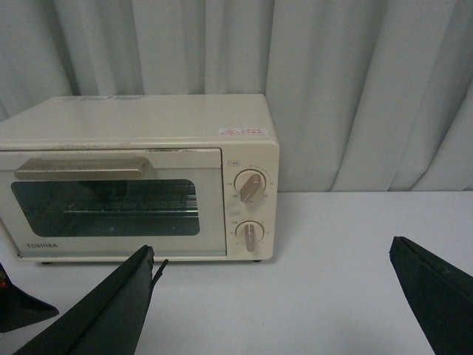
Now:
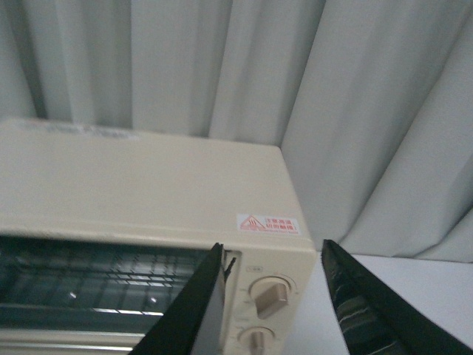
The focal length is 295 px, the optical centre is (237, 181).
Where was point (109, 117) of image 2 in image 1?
[125, 88]
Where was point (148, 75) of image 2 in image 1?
[149, 48]
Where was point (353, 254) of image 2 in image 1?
[349, 191]
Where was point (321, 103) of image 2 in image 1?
[289, 49]
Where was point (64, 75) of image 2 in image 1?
[89, 59]
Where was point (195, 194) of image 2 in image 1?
[189, 122]
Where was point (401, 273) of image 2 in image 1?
[396, 203]
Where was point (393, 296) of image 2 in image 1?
on the gripper
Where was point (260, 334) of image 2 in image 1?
[251, 226]
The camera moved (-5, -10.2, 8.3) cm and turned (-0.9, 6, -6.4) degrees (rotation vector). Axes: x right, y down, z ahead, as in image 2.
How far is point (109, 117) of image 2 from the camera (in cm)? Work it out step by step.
In image 1: (125, 88)
Lens distortion: small
Without the rotation = (125, 88) rotated by (0.9, -6, 6.4) degrees = (100, 64)
Shift in y = 64 - 117 = -53 px
Pixels from centre = 64 - 181 = -117 px
Depth = (focal length * move down - pixels from centre * move ahead) / shift = (295 * (-10.2) - (-117) * 8.3) / (-53) = (-3009 - (-971.1)) / (-53) = -2037.9 / (-53) = 38.5 cm
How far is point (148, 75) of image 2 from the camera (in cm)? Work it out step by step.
In image 1: (149, 48)
Lens distortion: small
Without the rotation = (149, 48) rotated by (0.9, -6, 6.4) degrees = (130, 26)
Shift in y = 26 - 75 = -49 px
Pixels from centre = 26 - 181 = -155 px
Depth = (focal length * move down - pixels from centre * move ahead) / shift = (295 * (-10.2) - (-155) * 8.3) / (-49) = (-3009 - (-1286.5)) / (-49) = -1722.5 / (-49) = 35.2 cm
